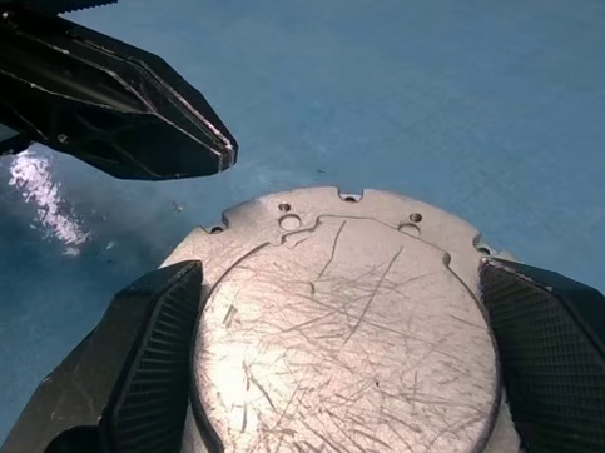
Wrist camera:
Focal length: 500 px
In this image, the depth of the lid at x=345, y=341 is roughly 90 millimeters.
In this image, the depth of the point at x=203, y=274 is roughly 103 millimeters.
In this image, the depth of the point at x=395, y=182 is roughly 191 millimeters.
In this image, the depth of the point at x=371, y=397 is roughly 82 millimeters.
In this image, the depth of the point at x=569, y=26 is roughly 268 millimeters.
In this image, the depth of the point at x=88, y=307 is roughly 155 millimeters.
